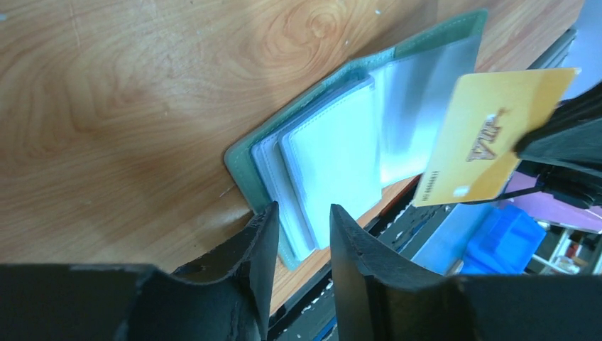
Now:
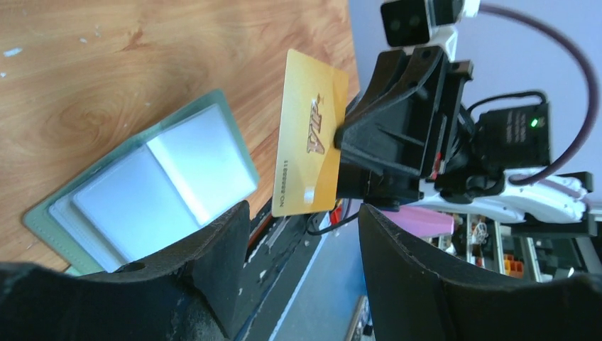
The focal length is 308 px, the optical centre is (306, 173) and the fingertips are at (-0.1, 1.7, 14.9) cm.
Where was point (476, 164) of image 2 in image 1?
out of view
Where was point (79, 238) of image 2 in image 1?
[270, 186]
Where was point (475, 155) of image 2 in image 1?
out of view
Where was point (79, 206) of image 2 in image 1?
[284, 150]
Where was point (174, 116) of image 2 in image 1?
[415, 39]
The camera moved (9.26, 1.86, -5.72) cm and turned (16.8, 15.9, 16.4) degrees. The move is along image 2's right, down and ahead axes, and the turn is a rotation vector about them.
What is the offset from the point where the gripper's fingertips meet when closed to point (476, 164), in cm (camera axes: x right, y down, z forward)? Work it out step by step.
In image 1: out of view, so can't triangulate
Depth ≈ 31.1 cm
Right of the camera = (x − centre x) × depth ÷ focal length = (476 − 306) × 31.1 ÷ 308 = 17.2 cm
Down from the camera = (y − centre y) × depth ÷ focal length = (164 − 173) × 31.1 ÷ 308 = -0.9 cm
From the fingertips = (right, down, depth) − fingertips = (17.2, -0.9, 31.1) − (-0.1, 1.7, 14.9) = (17.3, -2.6, 16.2) cm
Would the fingertips close on that exact spot? no
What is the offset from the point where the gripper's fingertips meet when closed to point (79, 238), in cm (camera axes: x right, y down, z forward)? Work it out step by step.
In image 1: (270, 186)
Lens distortion: small
Without the rotation = (270, 186) rotated by (-16.8, -15.9, -16.4) degrees = (193, 309)
Shift in x = 193 − 79 = 114 px
Pixels from centre = 193 − 306 = -113 px
Depth = (focal length × move right − pixels from centre × move ahead) ÷ shift = (308 × 9.26 − (-113) × (-5.72)) ÷ 114 = (2852.08 − 646.36) ÷ 114 = 2205.72 ÷ 114 = 19.3 cm
Right of the camera ≈ -14.5 cm
Down from the camera ≈ 4.1 cm
From the fingertips = (right, down, depth) − fingertips = (-14.5, 4.1, 19.3) − (-0.1, 1.7, 14.9) = (-14.4, 2.4, 4.4) cm
Would the fingertips close on that exact spot? no
